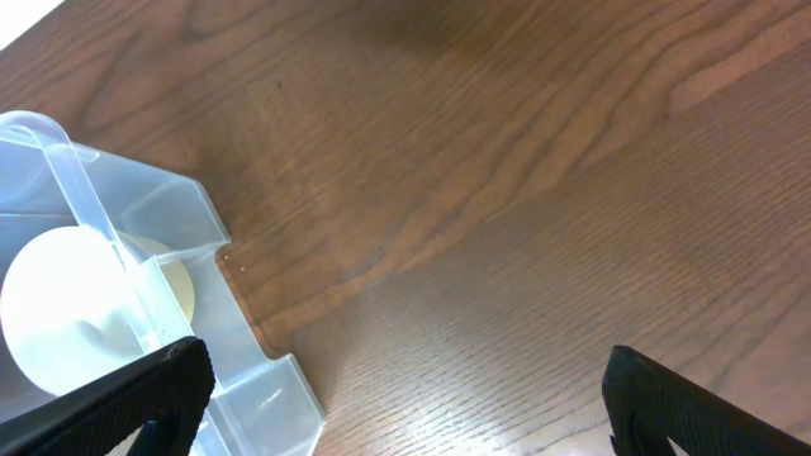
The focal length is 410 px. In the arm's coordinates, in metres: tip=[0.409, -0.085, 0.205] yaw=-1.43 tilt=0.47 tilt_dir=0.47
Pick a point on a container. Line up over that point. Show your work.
Container: at (71, 185)
Where the gripper would land: (448, 276)
Gap right in the picture ~ -0.186 m
Gap up in the picture ~ 0.055 m
Picture right, in the arm's axes = (cos(yaw), sin(yaw)) = (cos(-1.43), sin(-1.43)) = (0.140, -0.990)
Picture up, in the arm's axes = (-sin(yaw), cos(yaw)) = (0.990, 0.140)
Move = gap right * picture right + gap up * picture up = -0.186 * (0.140, -0.990) + 0.055 * (0.990, 0.140) = (0.028, 0.192) m
Goal = tip + move = (0.409, -0.085) + (0.028, 0.192) = (0.437, 0.107) m
Length of the move = sqrt(0.028**2 + 0.192**2) = 0.194 m
Lined up before moving (within 0.02 m)? 0.194 >= 0.02, so no
